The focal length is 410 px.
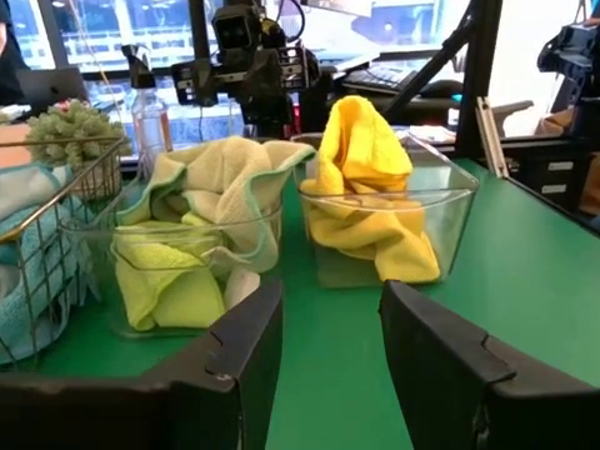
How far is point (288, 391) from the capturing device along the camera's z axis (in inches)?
10.90

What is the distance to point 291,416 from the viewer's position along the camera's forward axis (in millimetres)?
259

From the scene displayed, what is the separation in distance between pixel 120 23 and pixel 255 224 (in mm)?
3414

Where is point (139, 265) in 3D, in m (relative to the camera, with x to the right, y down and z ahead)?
(-0.127, 0.032, 0.313)

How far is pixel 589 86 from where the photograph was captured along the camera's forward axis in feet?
2.37

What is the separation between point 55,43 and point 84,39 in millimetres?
221

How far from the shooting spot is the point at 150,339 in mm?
330

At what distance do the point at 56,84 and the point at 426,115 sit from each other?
197.2 centimetres

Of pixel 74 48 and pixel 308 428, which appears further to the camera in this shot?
pixel 74 48

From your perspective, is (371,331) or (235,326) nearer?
(235,326)

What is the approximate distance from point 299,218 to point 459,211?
0.773ft

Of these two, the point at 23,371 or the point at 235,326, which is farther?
the point at 23,371

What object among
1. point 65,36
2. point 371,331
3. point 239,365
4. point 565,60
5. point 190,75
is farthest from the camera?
point 65,36

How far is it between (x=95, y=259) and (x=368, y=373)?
24.0cm

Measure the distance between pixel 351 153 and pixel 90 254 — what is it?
0.27 metres

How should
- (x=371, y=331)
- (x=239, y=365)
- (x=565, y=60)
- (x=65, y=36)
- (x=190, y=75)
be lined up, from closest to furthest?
(x=239, y=365) < (x=371, y=331) < (x=190, y=75) < (x=565, y=60) < (x=65, y=36)

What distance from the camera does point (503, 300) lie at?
1.197 feet

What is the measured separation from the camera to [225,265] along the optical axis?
1.041 ft

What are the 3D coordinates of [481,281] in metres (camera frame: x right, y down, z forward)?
(0.173, 0.054, 0.392)

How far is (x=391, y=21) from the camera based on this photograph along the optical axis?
3.18 m

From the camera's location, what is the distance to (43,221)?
0.966 feet

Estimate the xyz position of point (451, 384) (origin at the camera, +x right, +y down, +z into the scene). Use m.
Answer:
(0.025, 0.026, 0.066)

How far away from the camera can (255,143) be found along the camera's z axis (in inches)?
15.20
